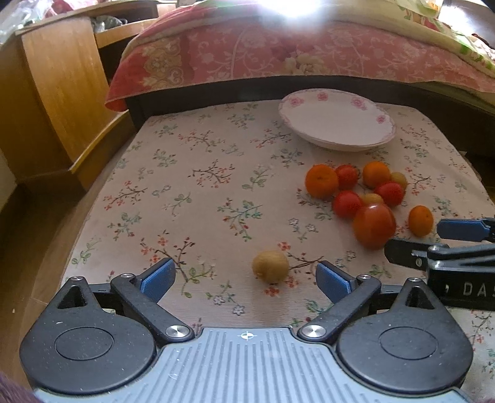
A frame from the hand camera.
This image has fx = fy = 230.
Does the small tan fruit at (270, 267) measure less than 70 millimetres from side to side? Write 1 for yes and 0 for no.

1

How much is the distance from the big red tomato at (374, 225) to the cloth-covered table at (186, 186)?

About 214 millimetres.

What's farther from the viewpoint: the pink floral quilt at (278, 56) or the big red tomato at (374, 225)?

The pink floral quilt.

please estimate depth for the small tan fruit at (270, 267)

About 181 millimetres.

